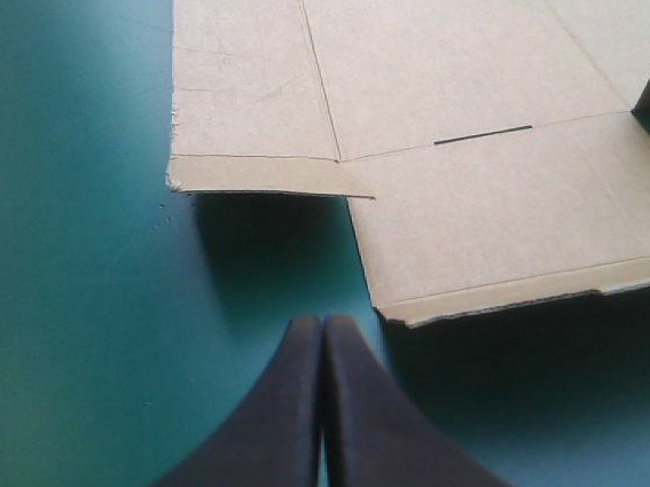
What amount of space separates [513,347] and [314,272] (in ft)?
0.31

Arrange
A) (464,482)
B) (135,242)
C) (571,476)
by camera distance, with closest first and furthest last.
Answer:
(464,482) → (571,476) → (135,242)

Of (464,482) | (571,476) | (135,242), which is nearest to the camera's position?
(464,482)

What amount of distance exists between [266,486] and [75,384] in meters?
0.22

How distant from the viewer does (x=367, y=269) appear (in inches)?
10.54

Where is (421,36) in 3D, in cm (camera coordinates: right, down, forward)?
(6.4, -13.8, 37.2)

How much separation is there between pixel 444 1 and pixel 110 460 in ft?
1.13

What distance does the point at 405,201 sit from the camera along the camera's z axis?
0.29 m

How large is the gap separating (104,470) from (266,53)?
26.8 centimetres

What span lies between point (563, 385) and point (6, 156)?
332mm

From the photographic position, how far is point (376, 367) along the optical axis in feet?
0.32

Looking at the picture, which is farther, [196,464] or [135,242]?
[135,242]

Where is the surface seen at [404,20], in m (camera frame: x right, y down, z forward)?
(0.055, -0.155, 0.385)

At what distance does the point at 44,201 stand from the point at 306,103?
16.2cm

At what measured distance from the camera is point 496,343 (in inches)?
9.72

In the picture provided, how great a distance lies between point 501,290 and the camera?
0.826ft

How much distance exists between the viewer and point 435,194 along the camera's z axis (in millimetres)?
290

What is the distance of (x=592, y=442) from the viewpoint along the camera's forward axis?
0.723ft

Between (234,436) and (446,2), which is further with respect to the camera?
(446,2)

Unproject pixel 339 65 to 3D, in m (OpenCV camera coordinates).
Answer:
(0.010, -0.115, 0.362)

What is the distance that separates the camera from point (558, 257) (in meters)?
0.26

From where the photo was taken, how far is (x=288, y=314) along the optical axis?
0.865ft

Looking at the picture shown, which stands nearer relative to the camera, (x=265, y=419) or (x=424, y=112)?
(x=265, y=419)
